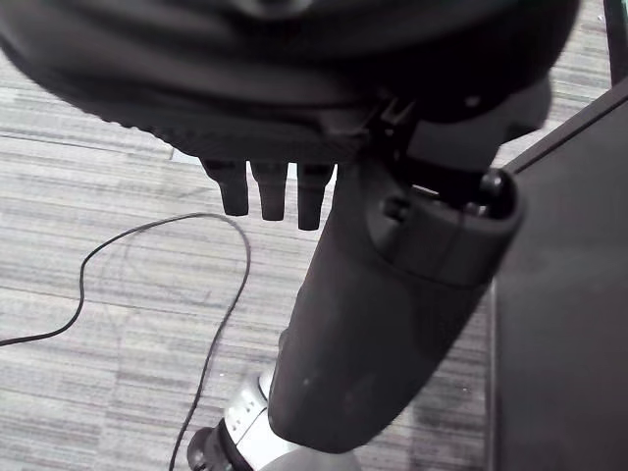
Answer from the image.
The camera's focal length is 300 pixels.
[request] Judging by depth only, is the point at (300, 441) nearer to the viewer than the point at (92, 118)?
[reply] Yes
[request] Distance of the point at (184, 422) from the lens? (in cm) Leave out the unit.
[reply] 56.1
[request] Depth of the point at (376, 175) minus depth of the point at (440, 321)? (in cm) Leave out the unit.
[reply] -3.0
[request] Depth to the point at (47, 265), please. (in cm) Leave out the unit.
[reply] 62.0
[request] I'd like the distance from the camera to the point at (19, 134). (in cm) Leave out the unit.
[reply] 69.0
